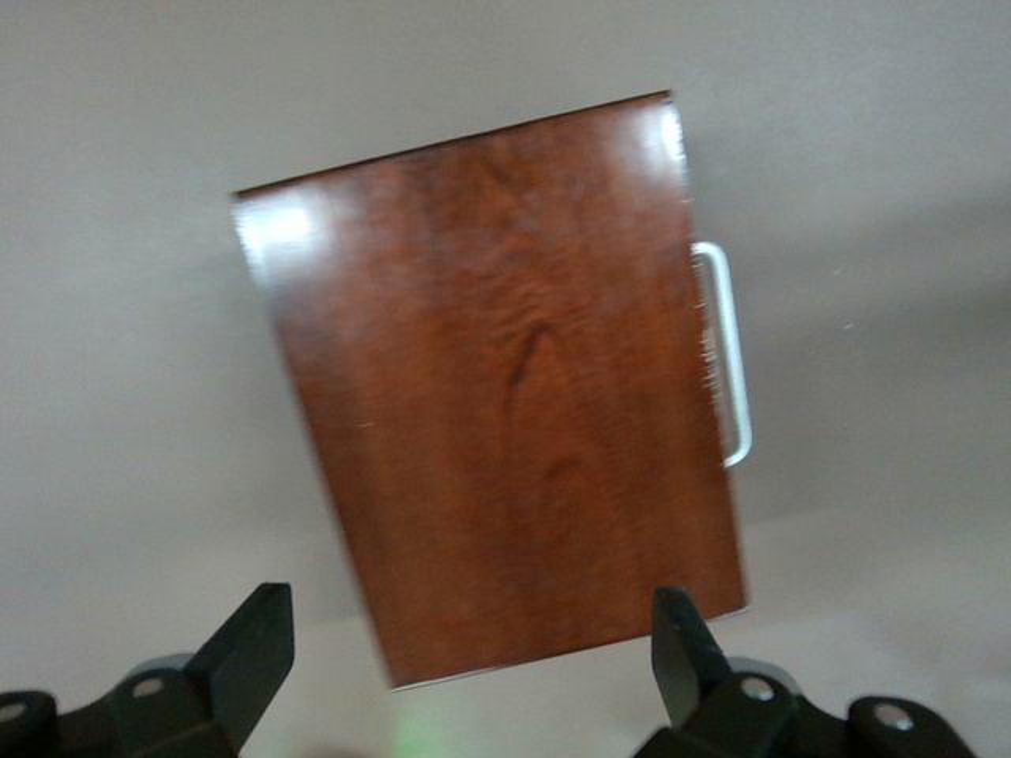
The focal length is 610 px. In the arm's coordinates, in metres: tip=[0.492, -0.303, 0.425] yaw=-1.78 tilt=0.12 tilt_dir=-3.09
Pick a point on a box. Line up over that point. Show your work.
Box: pixel (506, 379)
Where the gripper would land: (482, 414)
Error right in the image ≈ 0.015 m
Error up in the image ≈ 0.022 m
Image right, in the arm's axes = (cos(yaw), sin(yaw)) = (cos(-1.78), sin(-1.78)) = (-0.208, -0.978)
Image up, in the arm's axes = (-sin(yaw), cos(yaw)) = (0.978, -0.208)
Move = error right * image right + error up * image up = 0.015 * (-0.208, -0.978) + 0.022 * (0.978, -0.208) = (0.018, -0.019) m
Target = tip + move = (0.492, -0.303) + (0.018, -0.019) = (0.510, -0.322) m
Length of the move = sqrt(0.018^2 + (-0.019)^2) = 0.026 m
Lined up before moving (within 0.02 m)? 0.026 >= 0.02, so no
